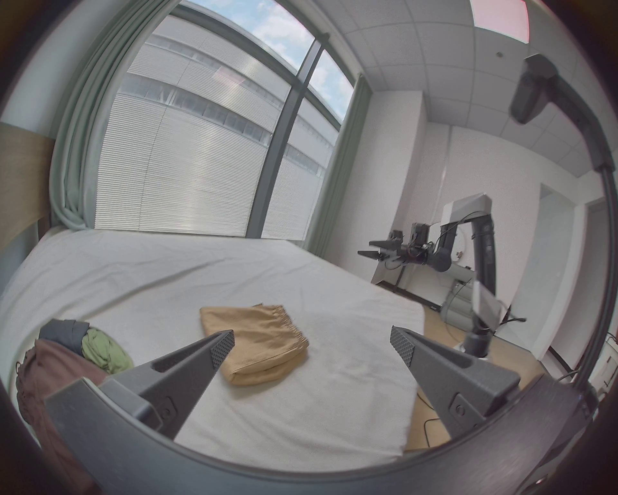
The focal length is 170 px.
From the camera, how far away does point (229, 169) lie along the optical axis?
121.0 cm

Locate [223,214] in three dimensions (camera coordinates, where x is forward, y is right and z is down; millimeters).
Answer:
(1315, -724, -285)

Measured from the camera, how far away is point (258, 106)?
3.787 ft

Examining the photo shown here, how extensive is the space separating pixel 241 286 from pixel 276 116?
5.075 ft

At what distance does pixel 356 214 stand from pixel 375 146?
0.967 metres

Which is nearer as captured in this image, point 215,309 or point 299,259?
point 215,309

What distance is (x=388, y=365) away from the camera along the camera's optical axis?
1.418ft

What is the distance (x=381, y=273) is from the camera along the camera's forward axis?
2320mm

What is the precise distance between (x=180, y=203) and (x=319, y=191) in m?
1.541

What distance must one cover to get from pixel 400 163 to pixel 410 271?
5.195 feet

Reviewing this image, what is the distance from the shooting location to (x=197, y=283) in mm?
554

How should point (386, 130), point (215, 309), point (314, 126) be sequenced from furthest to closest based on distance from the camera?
point (386, 130)
point (314, 126)
point (215, 309)

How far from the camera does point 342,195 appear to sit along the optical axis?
2181 millimetres

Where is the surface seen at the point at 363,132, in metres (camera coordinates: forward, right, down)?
(2.003, 0.788, -1.629)

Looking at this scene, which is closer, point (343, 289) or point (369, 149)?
point (343, 289)

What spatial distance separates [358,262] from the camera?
213.2cm

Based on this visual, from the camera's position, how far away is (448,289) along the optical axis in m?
2.017

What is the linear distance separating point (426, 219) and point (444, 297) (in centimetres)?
123.6

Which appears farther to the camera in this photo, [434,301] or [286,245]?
[434,301]

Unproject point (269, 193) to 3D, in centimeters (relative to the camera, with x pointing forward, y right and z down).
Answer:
(148.4, -35.8, -50.4)

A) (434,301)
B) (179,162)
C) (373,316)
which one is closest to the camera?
(373,316)

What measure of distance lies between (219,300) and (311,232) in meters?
1.575

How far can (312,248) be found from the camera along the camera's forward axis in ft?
6.904
